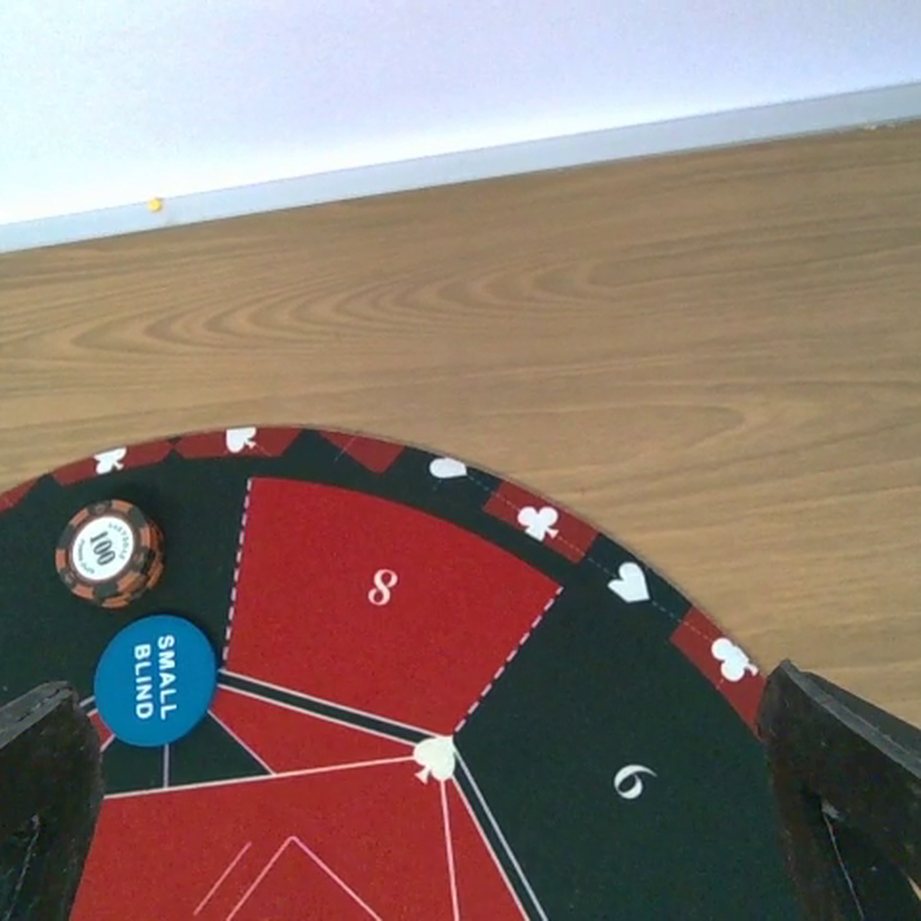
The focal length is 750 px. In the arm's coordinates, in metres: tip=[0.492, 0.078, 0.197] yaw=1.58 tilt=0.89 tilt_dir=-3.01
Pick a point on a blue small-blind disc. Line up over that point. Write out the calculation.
Blue small-blind disc: pixel (156, 680)
Spot straight below the gripper: (505, 769)
Offset right in the picture ≈ -0.130 m
Offset up in the picture ≈ 0.032 m
Picture right, in the arm's axes = (cos(yaw), sin(yaw)) = (cos(1.58), sin(1.58)) = (-0.009, 1.000)
Picture up, in the arm's axes = (-sin(yaw), cos(yaw)) = (-1.000, -0.009)
Move = offset right × picture right + offset up × picture up = -0.130 × (-0.009, 1.000) + 0.032 × (-1.000, -0.009) = (-0.031, -0.130) m
New position = tip + move = (0.492, 0.078) + (-0.031, -0.130) = (0.461, -0.052) m
Distance to move = √((-0.031)² + (-0.130)²) = 0.134 m
Lined up before moving (within 0.02 m)? 0.134 ≥ 0.02, so no
